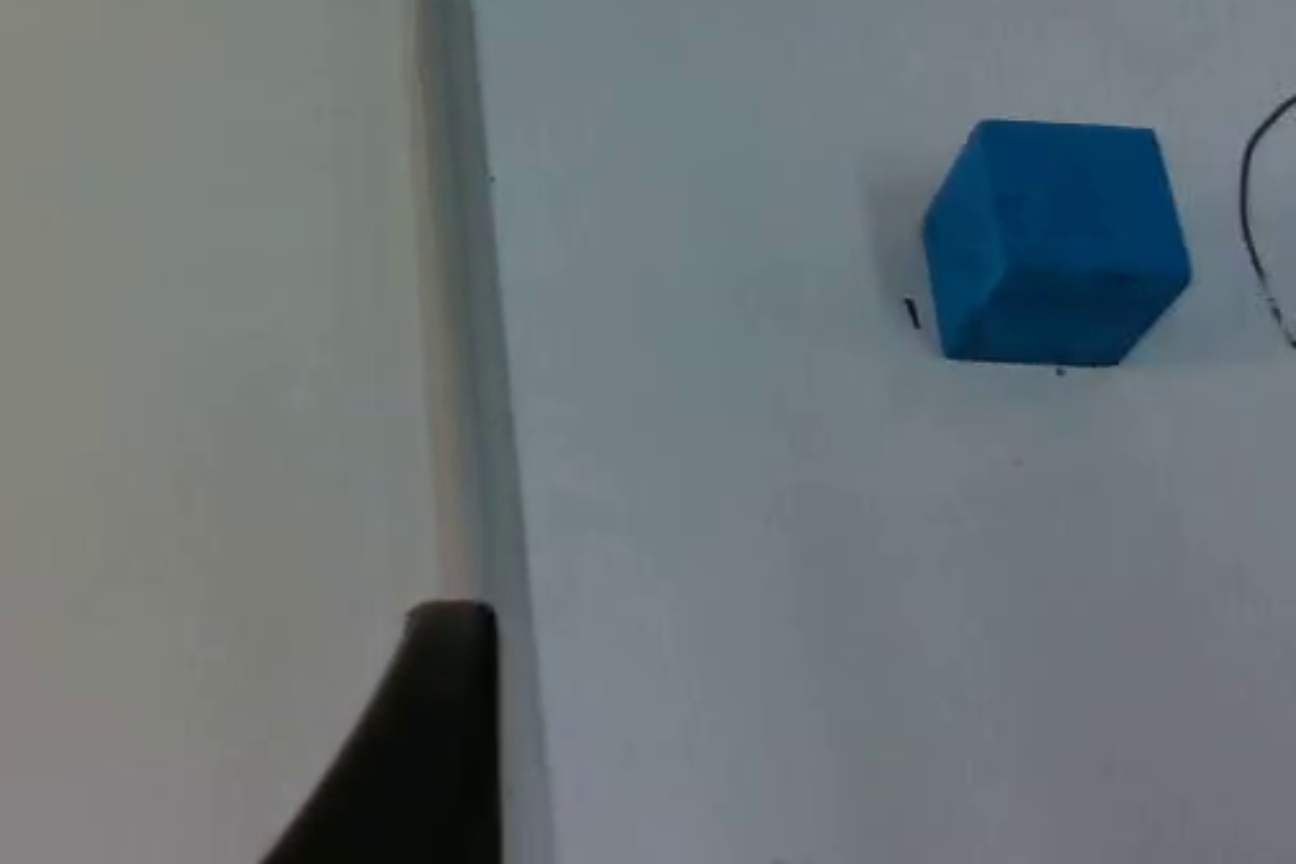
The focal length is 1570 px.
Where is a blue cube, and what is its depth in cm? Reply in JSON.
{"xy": [1053, 227], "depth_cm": 41.8}
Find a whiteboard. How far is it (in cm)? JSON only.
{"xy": [847, 595], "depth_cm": 41.2}
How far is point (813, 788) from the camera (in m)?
0.384
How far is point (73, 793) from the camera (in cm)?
36.5
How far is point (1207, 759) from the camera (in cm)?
39.9
